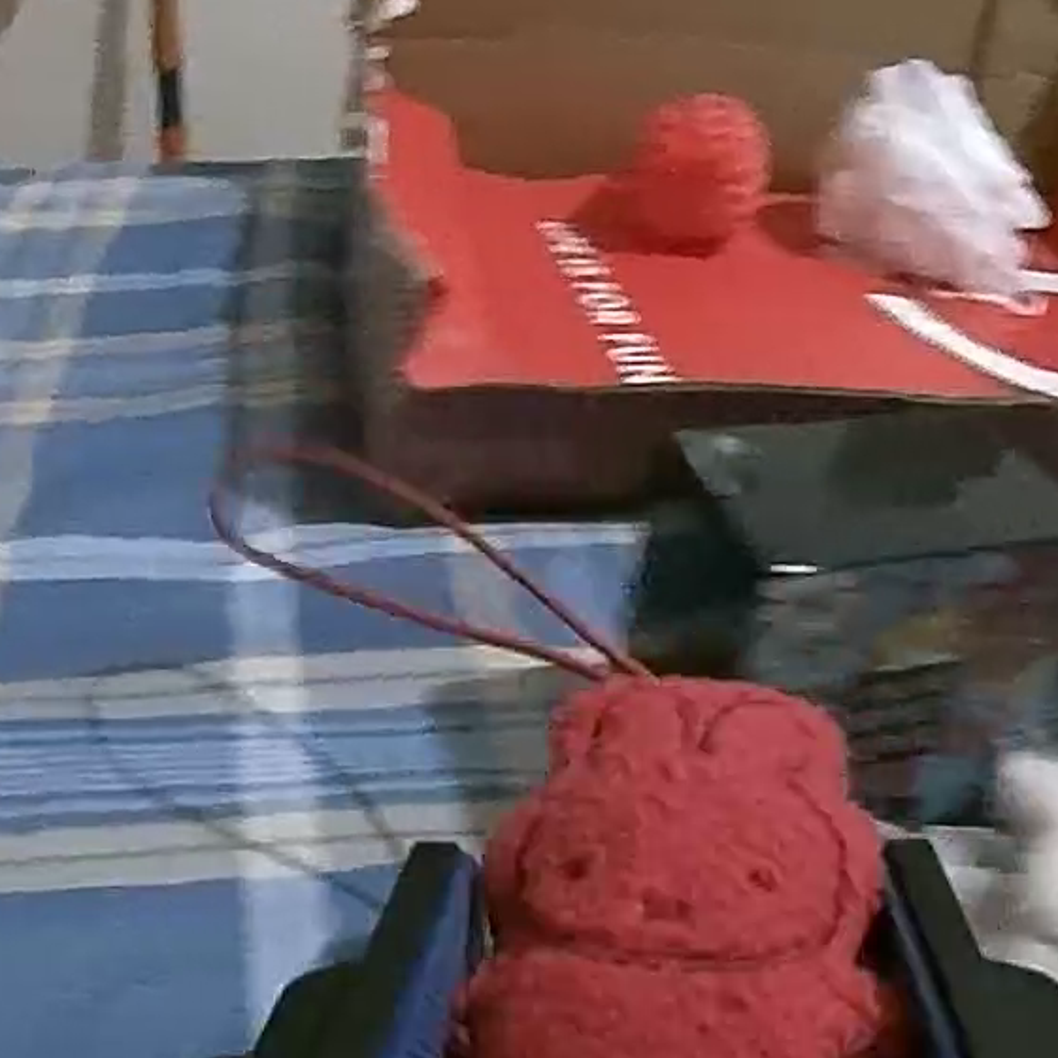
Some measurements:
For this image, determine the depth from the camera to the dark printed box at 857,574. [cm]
About 16.3 centimetres from the camera.

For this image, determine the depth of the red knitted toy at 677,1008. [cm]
About 9.1 centimetres from the camera.

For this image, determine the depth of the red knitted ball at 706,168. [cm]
About 39.1 centimetres from the camera.

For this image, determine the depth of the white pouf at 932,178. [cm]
About 41.4 centimetres from the camera.

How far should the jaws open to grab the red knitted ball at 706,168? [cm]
Approximately 4.9 centimetres.

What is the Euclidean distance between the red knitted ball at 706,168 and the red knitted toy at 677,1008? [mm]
351 millimetres or so.

